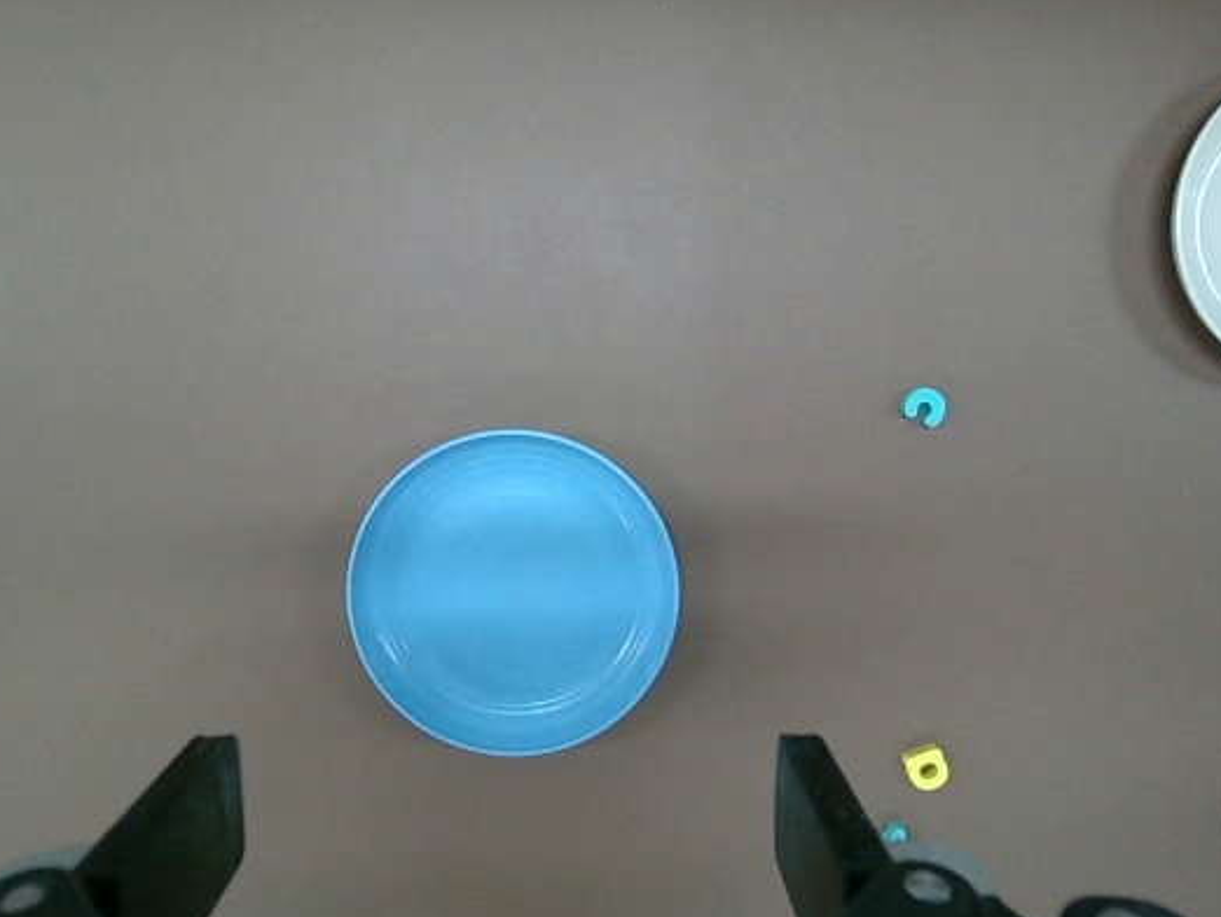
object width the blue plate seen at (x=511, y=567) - 20 cm.
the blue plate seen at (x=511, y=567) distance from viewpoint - 56 cm.
